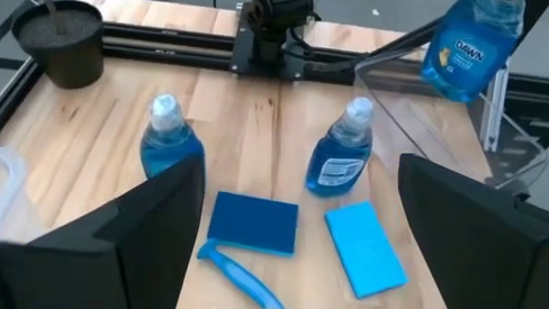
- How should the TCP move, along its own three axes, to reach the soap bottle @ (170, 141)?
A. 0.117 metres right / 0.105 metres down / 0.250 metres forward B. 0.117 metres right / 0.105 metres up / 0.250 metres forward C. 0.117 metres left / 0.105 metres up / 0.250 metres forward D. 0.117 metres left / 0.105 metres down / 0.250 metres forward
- D
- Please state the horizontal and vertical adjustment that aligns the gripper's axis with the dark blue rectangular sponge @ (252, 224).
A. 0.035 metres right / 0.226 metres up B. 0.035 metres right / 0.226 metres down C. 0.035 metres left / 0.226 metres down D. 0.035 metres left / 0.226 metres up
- C
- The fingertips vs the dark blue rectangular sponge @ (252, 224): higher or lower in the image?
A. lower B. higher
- B
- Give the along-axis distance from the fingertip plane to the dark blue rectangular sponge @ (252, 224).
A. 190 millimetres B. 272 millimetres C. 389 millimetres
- B
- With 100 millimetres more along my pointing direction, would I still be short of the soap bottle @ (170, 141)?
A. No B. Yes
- B
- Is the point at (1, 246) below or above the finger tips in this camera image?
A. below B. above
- A
